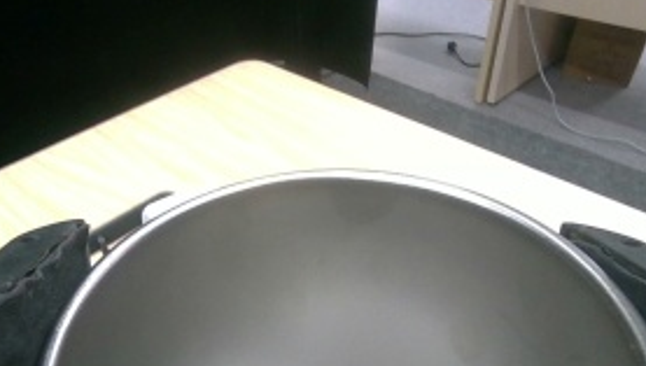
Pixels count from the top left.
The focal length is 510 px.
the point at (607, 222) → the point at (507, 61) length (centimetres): 143.4
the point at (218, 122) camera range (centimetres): 46.2
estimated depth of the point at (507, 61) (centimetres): 166.8
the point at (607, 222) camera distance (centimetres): 34.7
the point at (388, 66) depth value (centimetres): 201.5
